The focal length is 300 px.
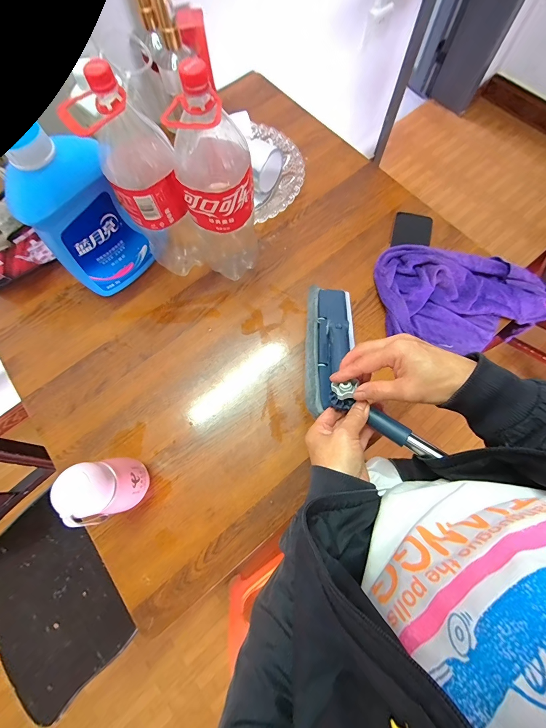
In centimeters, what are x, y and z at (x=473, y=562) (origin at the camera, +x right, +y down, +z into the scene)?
(11.0, 10.9, 16.7)

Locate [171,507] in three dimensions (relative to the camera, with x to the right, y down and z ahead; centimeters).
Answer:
(-16.5, 23.4, 48.4)

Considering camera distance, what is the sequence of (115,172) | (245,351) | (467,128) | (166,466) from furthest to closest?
(467,128) → (245,351) → (166,466) → (115,172)

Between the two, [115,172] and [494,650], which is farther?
[115,172]

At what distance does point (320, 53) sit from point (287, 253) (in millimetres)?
1345

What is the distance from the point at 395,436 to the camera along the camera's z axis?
1.105ft

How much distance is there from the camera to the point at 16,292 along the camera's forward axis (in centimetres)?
62.2

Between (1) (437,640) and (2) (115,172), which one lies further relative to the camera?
(2) (115,172)

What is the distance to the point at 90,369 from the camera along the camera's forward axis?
560mm

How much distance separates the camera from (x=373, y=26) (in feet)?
3.409

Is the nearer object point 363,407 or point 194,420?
point 363,407

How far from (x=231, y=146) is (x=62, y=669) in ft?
3.630

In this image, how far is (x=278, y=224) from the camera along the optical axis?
668 mm

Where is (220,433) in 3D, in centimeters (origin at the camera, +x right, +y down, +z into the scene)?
(-9.2, 12.0, 51.8)

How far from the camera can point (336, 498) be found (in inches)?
10.31

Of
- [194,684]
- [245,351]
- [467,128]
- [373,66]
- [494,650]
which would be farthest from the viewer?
[467,128]

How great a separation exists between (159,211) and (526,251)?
202.3cm

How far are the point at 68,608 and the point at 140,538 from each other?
1.592 feet

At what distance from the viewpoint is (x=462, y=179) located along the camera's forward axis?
1.706 metres

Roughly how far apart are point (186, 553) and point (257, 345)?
36.2cm

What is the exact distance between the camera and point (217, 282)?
0.605 m

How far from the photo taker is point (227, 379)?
0.548m

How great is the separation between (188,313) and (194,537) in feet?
1.303
